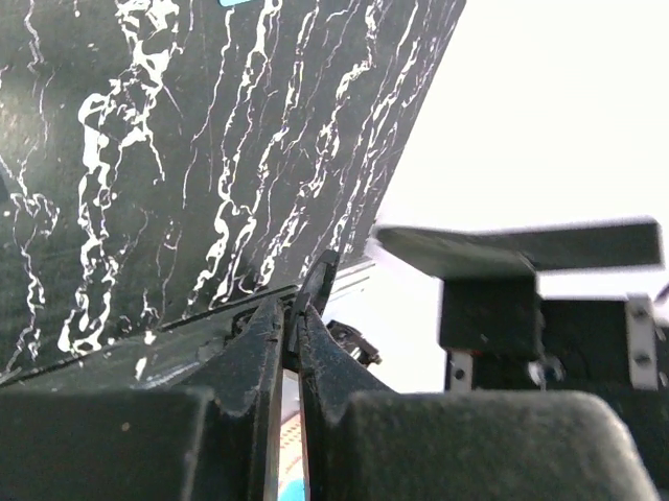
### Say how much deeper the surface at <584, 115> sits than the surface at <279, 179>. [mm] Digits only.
187

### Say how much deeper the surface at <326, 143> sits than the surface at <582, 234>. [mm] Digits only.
313

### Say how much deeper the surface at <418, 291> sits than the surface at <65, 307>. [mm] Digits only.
514

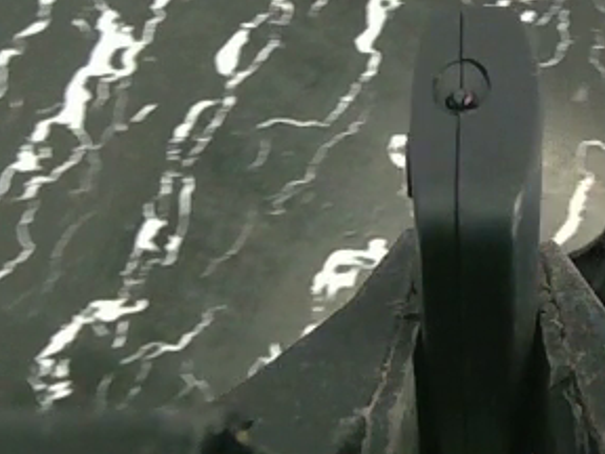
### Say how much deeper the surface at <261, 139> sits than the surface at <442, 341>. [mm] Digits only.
376

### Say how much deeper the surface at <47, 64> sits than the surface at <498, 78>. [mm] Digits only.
381

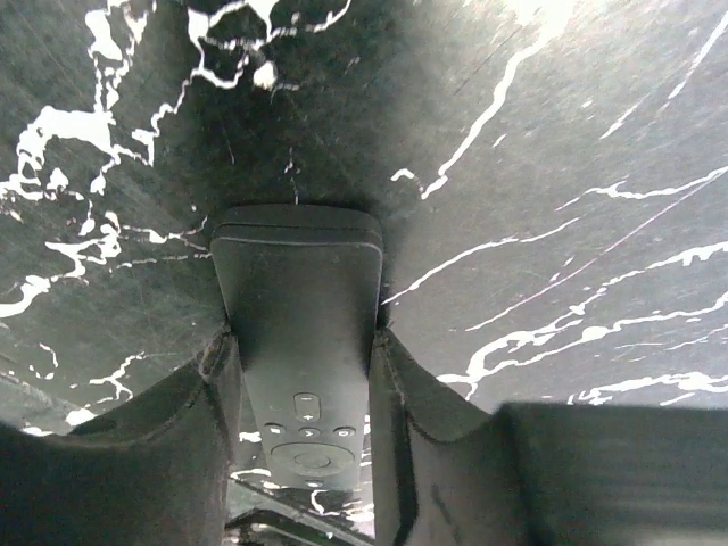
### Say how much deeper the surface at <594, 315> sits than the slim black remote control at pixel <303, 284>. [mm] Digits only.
31

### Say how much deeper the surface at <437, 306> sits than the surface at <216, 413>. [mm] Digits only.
53

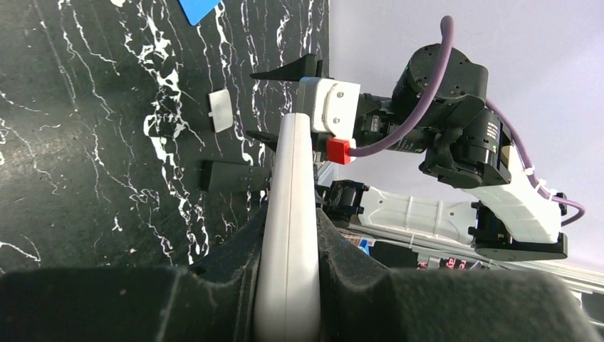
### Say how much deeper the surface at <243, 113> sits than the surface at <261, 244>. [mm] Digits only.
338

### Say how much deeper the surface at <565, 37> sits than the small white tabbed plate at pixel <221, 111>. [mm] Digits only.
195

